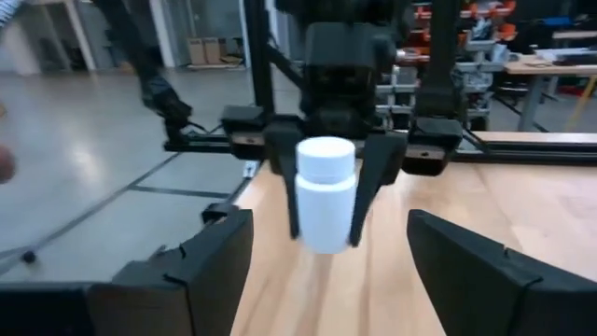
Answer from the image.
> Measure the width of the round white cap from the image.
3.5 centimeters
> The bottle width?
3.7 centimeters
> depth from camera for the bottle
17.8 centimeters
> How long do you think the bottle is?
7.7 centimeters
